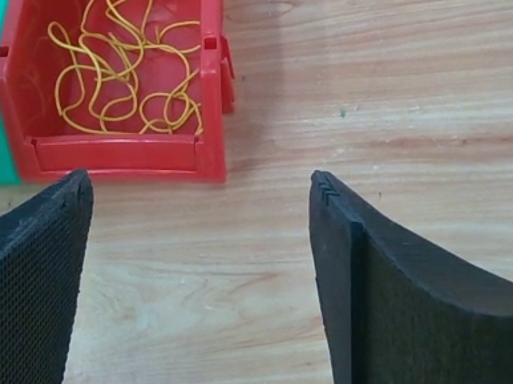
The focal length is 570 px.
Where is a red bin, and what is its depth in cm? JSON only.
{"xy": [114, 68], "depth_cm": 38.1}
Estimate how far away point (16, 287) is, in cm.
9.1
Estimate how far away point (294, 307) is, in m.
0.306
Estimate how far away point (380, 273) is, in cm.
8.3
